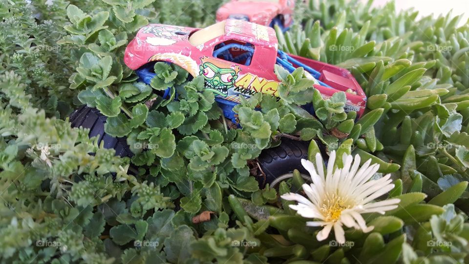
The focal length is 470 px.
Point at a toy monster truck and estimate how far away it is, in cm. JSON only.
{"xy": [226, 77], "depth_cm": 15.5}
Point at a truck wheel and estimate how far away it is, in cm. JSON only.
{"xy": [98, 129], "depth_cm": 15.4}
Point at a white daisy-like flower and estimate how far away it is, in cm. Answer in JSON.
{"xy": [342, 195], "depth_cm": 13.5}
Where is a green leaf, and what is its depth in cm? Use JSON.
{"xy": [405, 80], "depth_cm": 16.9}
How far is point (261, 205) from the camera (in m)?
0.15
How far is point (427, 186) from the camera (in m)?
0.15
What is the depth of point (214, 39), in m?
0.16
